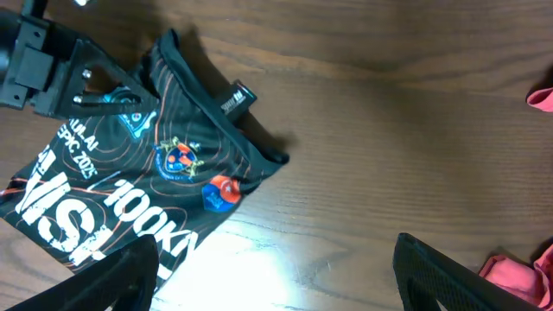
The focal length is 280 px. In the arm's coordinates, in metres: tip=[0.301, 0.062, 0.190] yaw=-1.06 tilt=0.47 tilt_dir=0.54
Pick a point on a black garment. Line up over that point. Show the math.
Black garment: at (135, 175)
Going straight down, the gripper lands at: (278, 195)
Gap right in the image ≈ -0.146 m
Gap up in the image ≈ 0.021 m
Image right, in the arm's axes = (cos(yaw), sin(yaw)) = (cos(-1.06), sin(-1.06)) = (0.489, -0.872)
Image up, in the arm's axes = (-sin(yaw), cos(yaw)) = (0.872, 0.489)
Move = gap right × image right + gap up × image up = -0.146 × (0.489, -0.872) + 0.021 × (0.872, 0.489) = (-0.053, 0.138) m
Goal = tip + move = (0.301, 0.062) + (-0.053, 0.138) = (0.248, 0.200) m
Distance to move = √((-0.053)² + 0.138²) = 0.148 m
Already lined up (within 0.02 m)? 0.148 ≥ 0.02, so no
